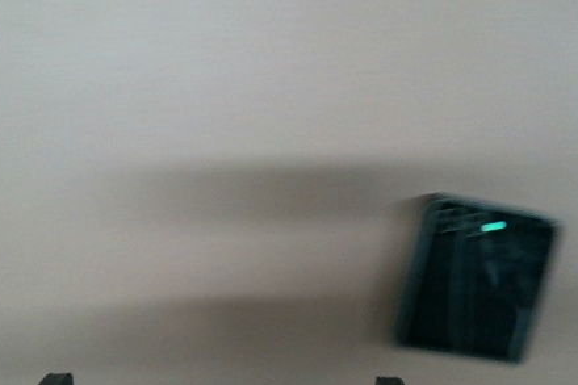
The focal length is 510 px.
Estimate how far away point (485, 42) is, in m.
0.250
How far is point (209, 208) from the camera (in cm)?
25.8
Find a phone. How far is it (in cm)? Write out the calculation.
Pixel: (482, 255)
Edges: (458, 352), (494, 205)
Size in the image = √((494 - 458)² + (352 - 205)²) = 151 px
Physical size ≈ 7.7 cm
Depth = focal length × physical size / size in the image = 510 × 7.7 / 151 = 26.0 cm
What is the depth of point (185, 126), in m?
0.251
